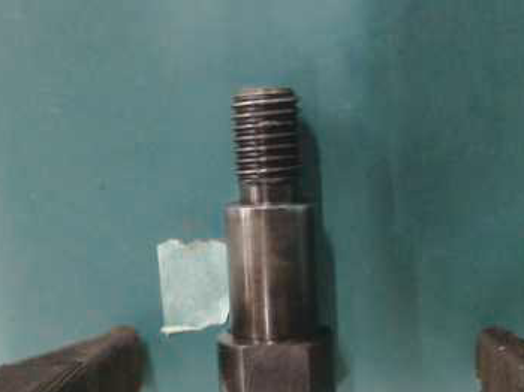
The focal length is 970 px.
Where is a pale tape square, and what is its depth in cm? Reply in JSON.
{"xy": [193, 282], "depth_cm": 16.1}
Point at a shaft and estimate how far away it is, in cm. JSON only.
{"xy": [270, 288], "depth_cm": 14.7}
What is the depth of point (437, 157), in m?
0.160
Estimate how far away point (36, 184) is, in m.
0.157
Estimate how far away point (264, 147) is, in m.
0.146
